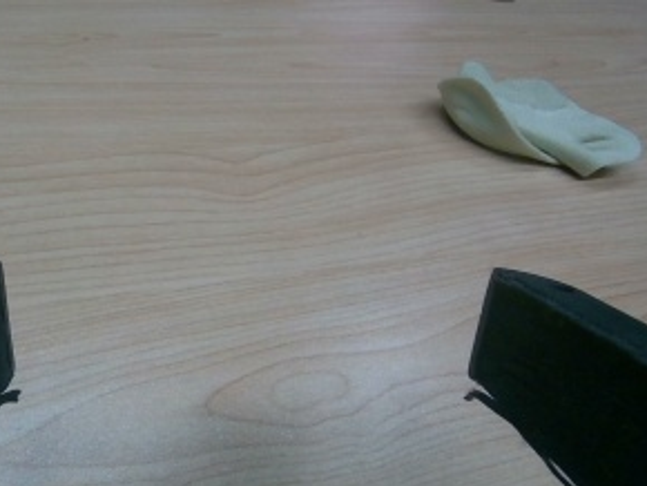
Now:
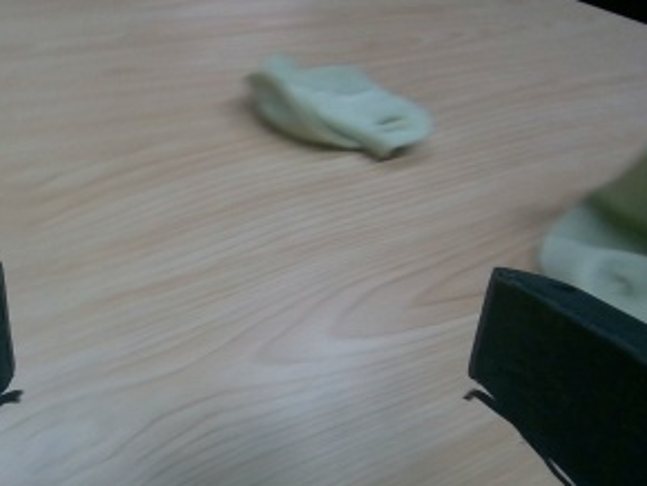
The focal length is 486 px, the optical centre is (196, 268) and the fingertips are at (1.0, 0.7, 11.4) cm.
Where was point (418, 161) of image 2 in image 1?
[623, 184]
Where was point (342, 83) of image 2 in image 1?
[539, 98]
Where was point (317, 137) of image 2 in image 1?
[517, 148]
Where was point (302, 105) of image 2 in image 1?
[504, 115]
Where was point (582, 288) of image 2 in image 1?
out of view
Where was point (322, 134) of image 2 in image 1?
[523, 146]
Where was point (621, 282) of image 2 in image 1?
out of view
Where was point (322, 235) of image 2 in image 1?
[529, 242]
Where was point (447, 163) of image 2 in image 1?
out of view
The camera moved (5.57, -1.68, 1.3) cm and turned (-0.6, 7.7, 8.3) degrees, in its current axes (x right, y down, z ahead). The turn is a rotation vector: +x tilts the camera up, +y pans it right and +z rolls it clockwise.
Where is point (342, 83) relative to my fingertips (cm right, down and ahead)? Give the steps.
Same point in image 1: (539, 98)
Lens distortion: small
With the camera's turn undone = (539, 98) rotated by (0.6, -7.7, -8.3) degrees = (425, 66)
Disparity in x = 425 − 342 = 83 px
Pixels from centre = 425 − 196 = 229 px
Depth = (focal length × move right − pixels from centre × move ahead) / disparity = (486 × 5.57 − 229 × 1.3) / 83 = (2707.02 − 297.7) / 83 = 2409.32 / 83 = 29.0 cm
Right of the camera = (x − centre x) × depth / focal length = (342 − 196) × 29.0 / 486 = 8.7 cm
Down from the camera = (y − centre y) × depth / focal length = (83 − 268) × 29.0 / 486 = -11.0 cm
Offset = (right, down, depth) − fingertips = (8.7, -11.0, 29.0) − (1.0, 0.7, 11.4) = (7.7, -11.7, 17.6) cm
Is that point where the fingertips would close? no
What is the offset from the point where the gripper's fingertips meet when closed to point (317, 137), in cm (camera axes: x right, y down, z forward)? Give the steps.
Same point in image 1: (517, 148)
Lens distortion: small
With the camera's turn undone = (517, 148) rotated by (0.6, -7.7, -8.3) degrees = (412, 114)
Disparity in x = 412 − 317 = 95 px
Pixels from centre = 412 − 196 = 216 px
Depth = (focal length × move right − pixels from centre × move ahead) / disparity = (486 × 5.57 − 216 × 1.3) / 95 = (2707.02 − 280.8) / 95 = 2426.22 / 95 = 25.5 cm
Right of the camera = (x − centre x) × depth / focal length = (317 − 196) × 25.5 / 486 = 6.3 cm
Down from the camera = (y − centre y) × depth / focal length = (137 − 268) × 25.5 / 486 = -6.9 cm
Offset = (right, down, depth) − fingertips = (6.3, -6.9, 25.5) − (1.0, 0.7, 11.4) = (5.3, -7.6, 14.1) cm
Is that point where the fingertips would close? no
